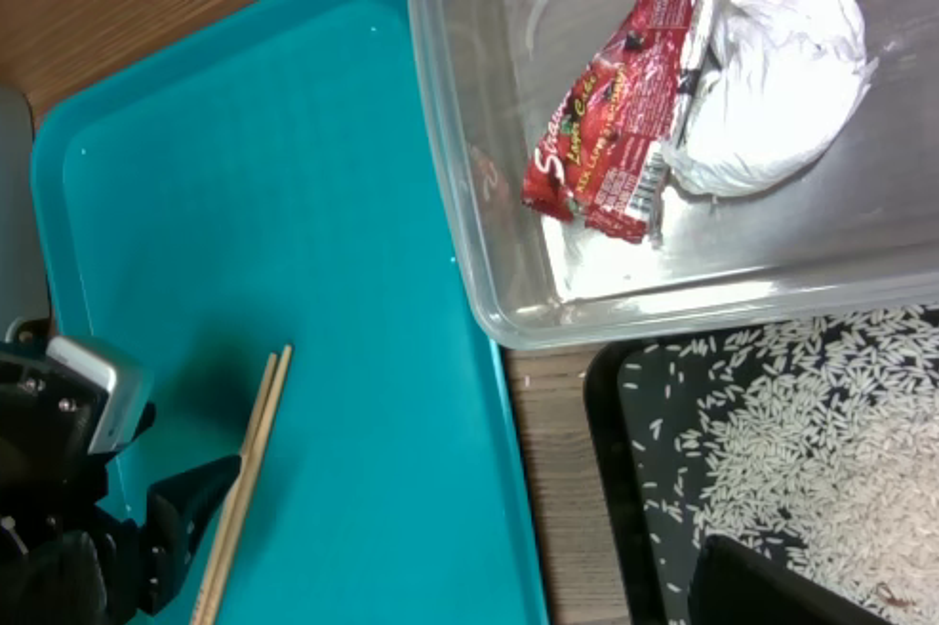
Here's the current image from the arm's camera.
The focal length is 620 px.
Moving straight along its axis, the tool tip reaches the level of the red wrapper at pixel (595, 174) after 0.206 m.
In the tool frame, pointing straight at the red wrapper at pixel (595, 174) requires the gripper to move up.
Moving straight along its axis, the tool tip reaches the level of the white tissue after 0.169 m.
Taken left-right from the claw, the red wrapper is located 0.088 m to the right.
